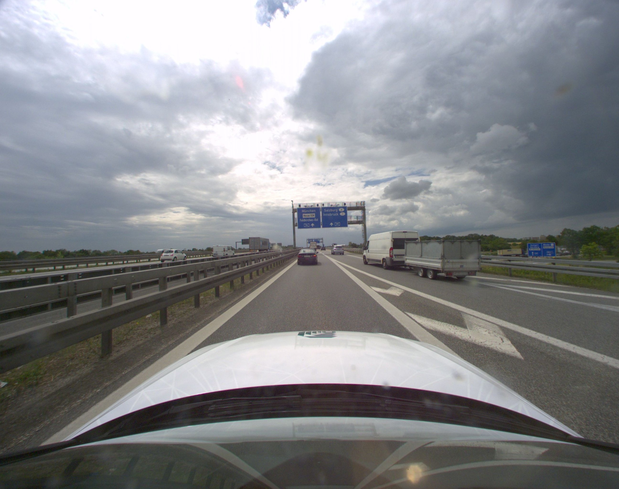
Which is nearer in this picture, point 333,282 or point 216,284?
point 216,284

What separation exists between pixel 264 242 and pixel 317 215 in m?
20.4

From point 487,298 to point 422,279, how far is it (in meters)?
3.78

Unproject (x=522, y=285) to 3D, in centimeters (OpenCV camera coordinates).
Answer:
(789, 159, 877)

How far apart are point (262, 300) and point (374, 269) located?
991 centimetres

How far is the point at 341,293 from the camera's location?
7360 mm

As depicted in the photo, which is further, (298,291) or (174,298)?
(298,291)

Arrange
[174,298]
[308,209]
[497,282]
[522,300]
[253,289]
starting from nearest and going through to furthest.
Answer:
[174,298], [522,300], [253,289], [497,282], [308,209]

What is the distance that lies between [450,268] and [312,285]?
5.52 meters

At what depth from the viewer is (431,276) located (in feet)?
34.7

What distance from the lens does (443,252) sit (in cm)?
962

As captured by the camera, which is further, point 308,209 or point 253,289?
point 308,209

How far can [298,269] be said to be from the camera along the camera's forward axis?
15.3 meters

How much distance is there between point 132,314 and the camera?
355 centimetres

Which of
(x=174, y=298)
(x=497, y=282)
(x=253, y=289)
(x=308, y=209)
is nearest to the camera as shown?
(x=174, y=298)

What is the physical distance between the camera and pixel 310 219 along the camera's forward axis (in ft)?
154

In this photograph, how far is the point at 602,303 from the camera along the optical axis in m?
6.09

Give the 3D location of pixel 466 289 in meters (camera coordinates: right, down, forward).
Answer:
(5.29, 1.57, 8.05)

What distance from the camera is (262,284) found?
925cm

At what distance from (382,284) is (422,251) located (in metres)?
3.59

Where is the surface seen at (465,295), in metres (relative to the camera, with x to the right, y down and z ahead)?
(4.49, 1.54, 6.86)

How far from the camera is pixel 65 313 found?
5.91 metres

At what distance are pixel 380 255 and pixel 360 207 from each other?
110 feet
